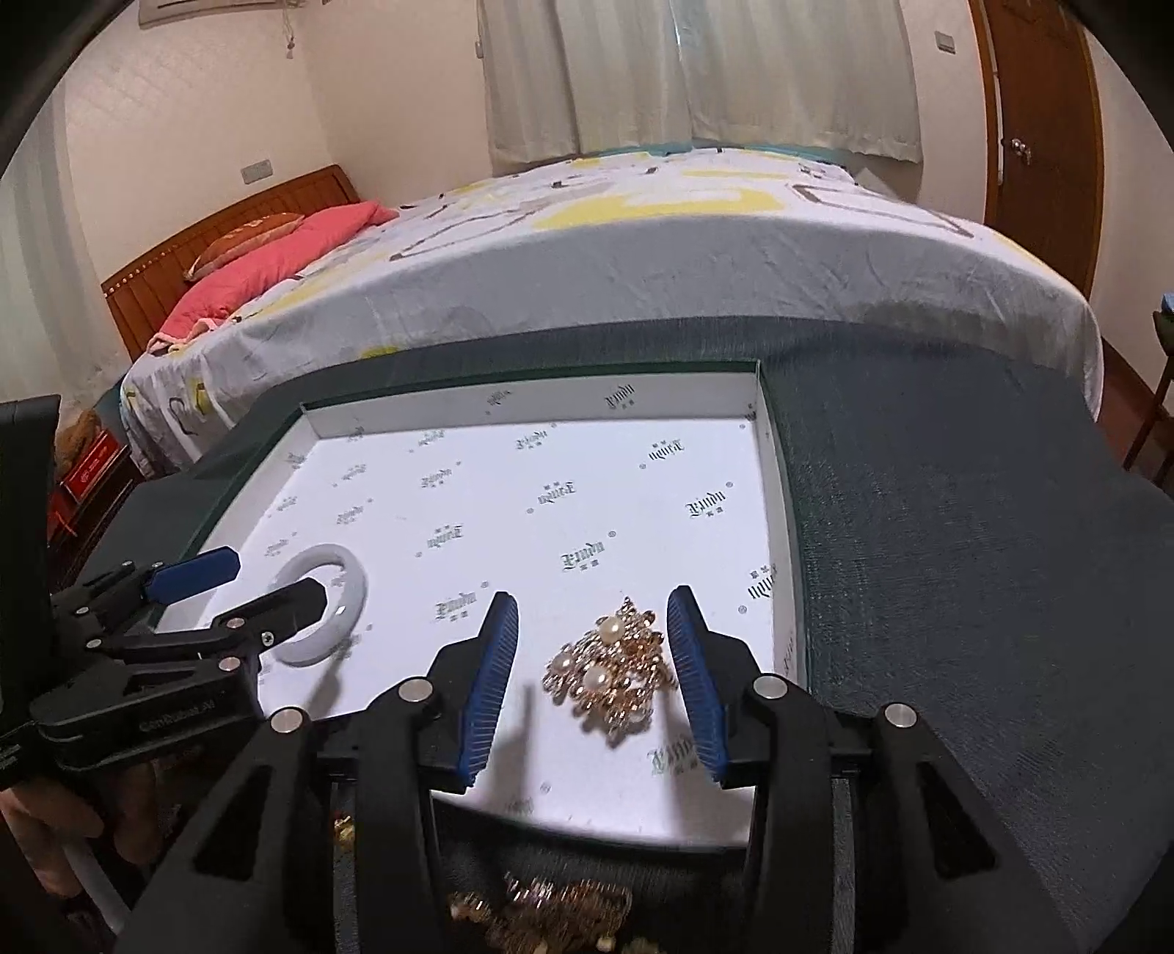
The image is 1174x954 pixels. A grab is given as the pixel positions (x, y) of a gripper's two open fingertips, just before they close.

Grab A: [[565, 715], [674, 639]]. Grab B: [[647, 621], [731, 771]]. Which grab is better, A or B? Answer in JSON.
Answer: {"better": "A", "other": "slips"}

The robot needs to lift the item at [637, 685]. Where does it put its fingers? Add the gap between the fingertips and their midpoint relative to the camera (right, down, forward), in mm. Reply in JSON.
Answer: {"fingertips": [[538, 711], [690, 628]], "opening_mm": 61, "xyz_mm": [8, 62, 146]}

